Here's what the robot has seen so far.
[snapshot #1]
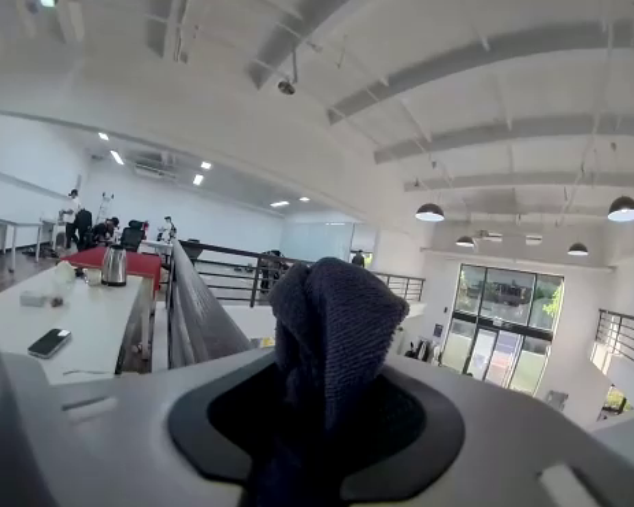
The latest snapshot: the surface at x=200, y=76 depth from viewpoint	7.0 ft
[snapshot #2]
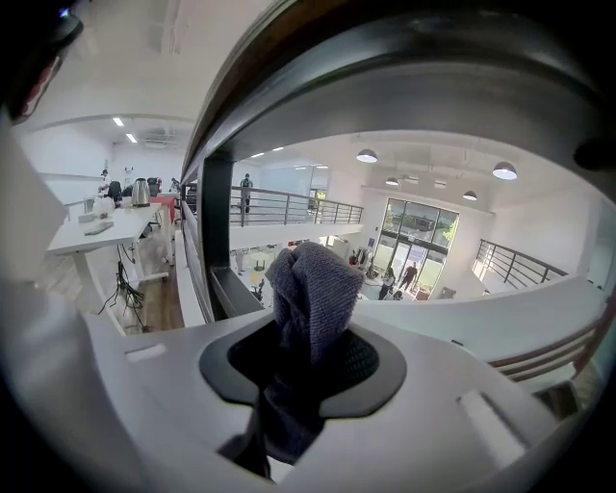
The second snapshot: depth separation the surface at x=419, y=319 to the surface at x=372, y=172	17.4 ft
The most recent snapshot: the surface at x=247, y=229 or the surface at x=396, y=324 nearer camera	the surface at x=396, y=324
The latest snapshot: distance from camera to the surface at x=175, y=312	2.6 ft
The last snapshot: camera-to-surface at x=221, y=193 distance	0.5 ft
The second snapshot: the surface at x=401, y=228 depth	20.7 ft
